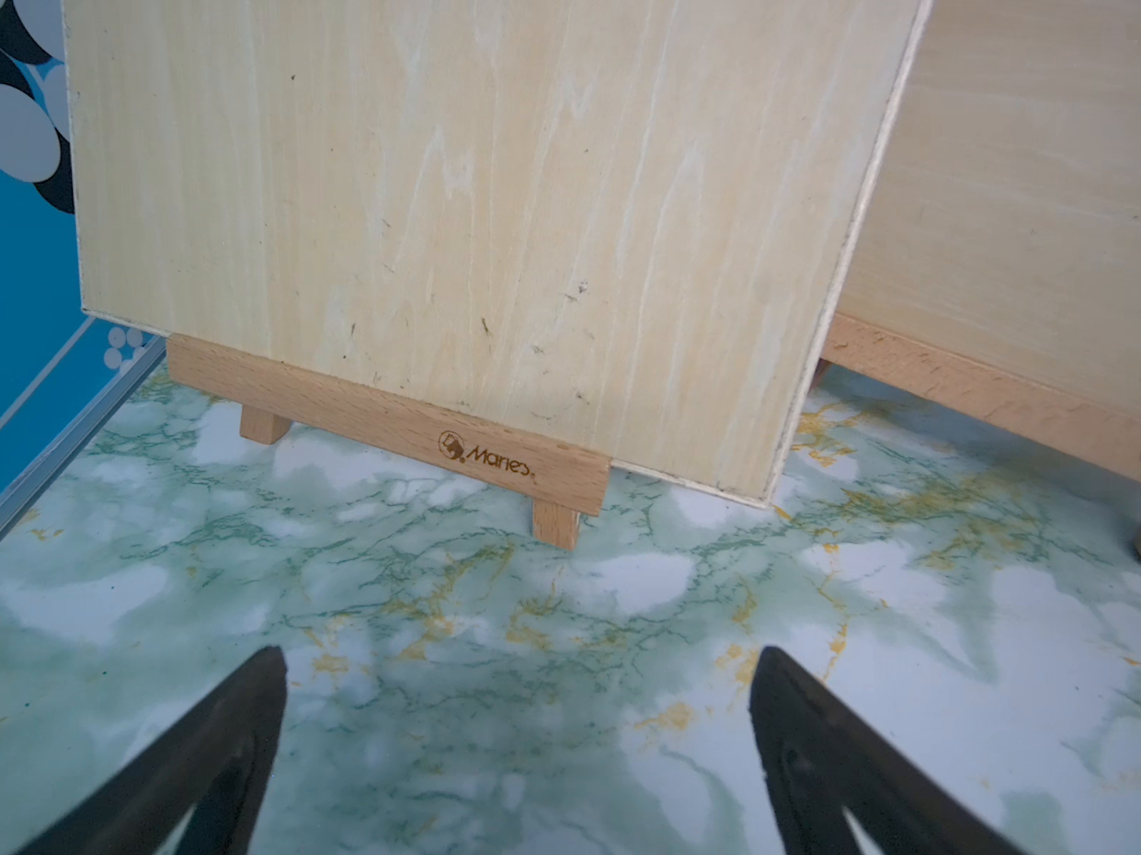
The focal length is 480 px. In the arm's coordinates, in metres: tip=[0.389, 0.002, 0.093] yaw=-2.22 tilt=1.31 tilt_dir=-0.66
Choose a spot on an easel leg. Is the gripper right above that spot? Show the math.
Easel leg: at (564, 536)
Spot straight below the gripper: (506, 782)
Offset right in the image ≈ 0.025 m
Offset up in the image ≈ 0.078 m
Image right, in the arm's axes = (cos(yaw), sin(yaw)) = (cos(-2.22), sin(-2.22)) = (-0.605, -0.797)
Image up, in the arm's axes = (-sin(yaw), cos(yaw)) = (0.797, -0.605)
Move = offset right × image right + offset up × image up = 0.025 × (-0.605, -0.797) + 0.078 × (0.797, -0.605) = (0.047, -0.067) m
Goal = tip + move = (0.389, 0.002) + (0.047, -0.067) = (0.436, -0.065) m
Length of the move = √(0.047² + (-0.067)²) = 0.082 m
Lined up (within 0.02 m)? 0.082 ≥ 0.02, so no
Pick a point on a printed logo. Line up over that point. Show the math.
Printed logo: at (449, 443)
Spot straight below the gripper: (506, 782)
Offset right in the image ≈ -0.020 m
Offset up in the image ≈ 0.086 m
Image right, in the arm's axes = (cos(yaw), sin(yaw)) = (cos(-2.22), sin(-2.22)) = (-0.605, -0.797)
Image up, in the arm's axes = (-sin(yaw), cos(yaw)) = (0.797, -0.605)
Move = offset right × image right + offset up × image up = -0.020 × (-0.605, -0.797) + 0.086 × (0.797, -0.605) = (0.081, -0.036) m
Goal = tip + move = (0.389, 0.002) + (0.081, -0.036) = (0.470, -0.034) m
Length of the move = √(0.081² + (-0.036)²) = 0.089 m
Already lined up (within 0.02 m)? 0.089 ≥ 0.02, so no
